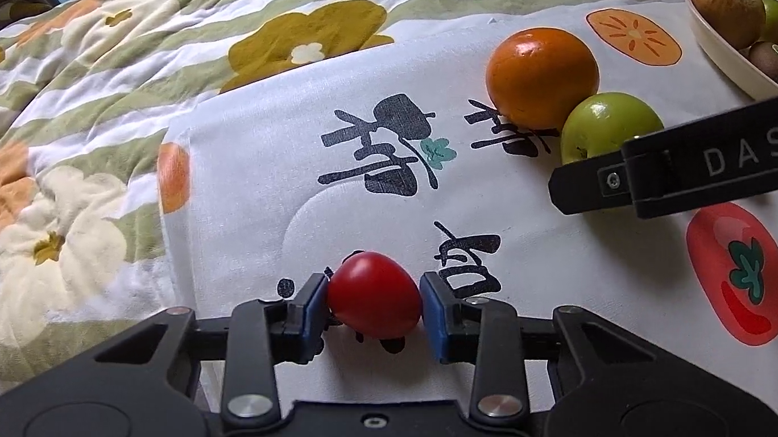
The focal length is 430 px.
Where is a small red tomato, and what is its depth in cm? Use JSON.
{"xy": [374, 295], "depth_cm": 13.9}
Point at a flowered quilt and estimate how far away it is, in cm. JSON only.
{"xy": [52, 113], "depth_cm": 59.8}
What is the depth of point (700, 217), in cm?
18.1
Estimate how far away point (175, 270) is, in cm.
17.1
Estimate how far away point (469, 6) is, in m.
0.65
